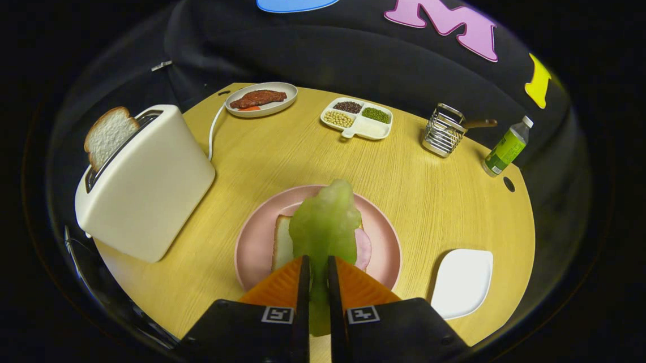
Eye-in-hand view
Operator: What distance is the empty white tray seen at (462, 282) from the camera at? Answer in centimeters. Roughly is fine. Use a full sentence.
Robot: Relative to the camera, the empty white tray seen at (462, 282) sits at a depth of 18 cm.
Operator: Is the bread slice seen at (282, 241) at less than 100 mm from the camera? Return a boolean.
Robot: false
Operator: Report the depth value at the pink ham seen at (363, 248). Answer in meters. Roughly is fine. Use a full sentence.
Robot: Looking through the camera, the pink ham seen at (363, 248) is about 0.20 m away.
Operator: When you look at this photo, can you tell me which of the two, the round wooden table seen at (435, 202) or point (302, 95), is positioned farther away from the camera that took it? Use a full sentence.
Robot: In this photo, of the round wooden table seen at (435, 202) and point (302, 95), the more distant one is point (302, 95).
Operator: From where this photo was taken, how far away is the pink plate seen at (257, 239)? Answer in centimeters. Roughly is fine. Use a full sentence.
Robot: The pink plate seen at (257, 239) lies at roughly 22 cm from the camera.
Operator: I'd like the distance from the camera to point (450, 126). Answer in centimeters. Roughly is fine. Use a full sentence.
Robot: Point (450, 126) sits 32 cm from the camera.
